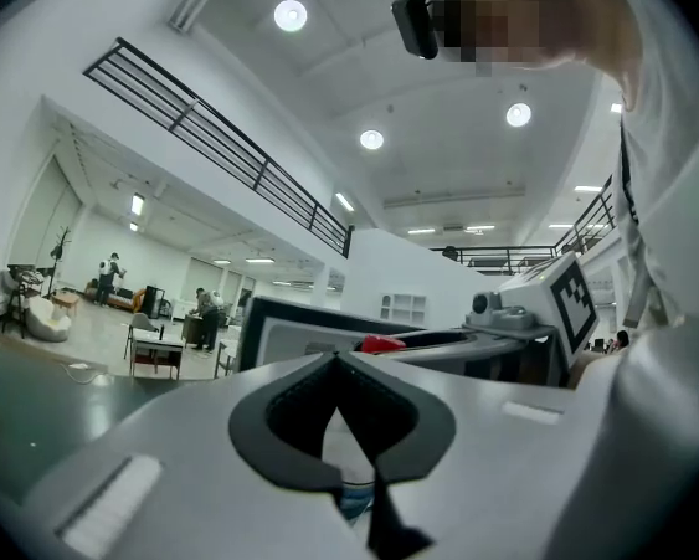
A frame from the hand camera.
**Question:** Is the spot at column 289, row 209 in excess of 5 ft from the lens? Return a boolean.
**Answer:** true

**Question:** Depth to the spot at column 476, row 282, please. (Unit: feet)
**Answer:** 11.1 ft

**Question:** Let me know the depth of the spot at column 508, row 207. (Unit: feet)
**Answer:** 15.2 ft

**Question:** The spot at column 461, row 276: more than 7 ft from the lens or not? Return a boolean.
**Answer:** true

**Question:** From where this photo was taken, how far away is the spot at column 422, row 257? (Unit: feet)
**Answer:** 13.4 ft

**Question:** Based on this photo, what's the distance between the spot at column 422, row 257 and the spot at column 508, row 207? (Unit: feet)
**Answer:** 12.4 ft

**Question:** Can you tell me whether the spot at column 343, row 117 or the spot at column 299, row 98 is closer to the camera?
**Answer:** the spot at column 299, row 98

